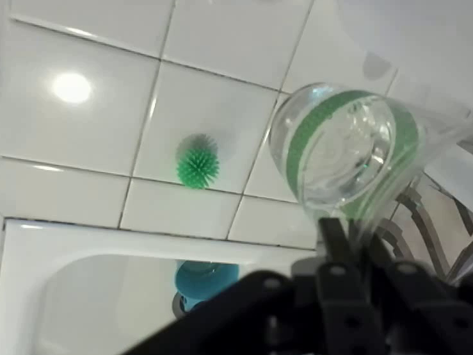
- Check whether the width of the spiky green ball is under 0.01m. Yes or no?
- No
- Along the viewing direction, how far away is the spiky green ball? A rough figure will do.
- 0.41m
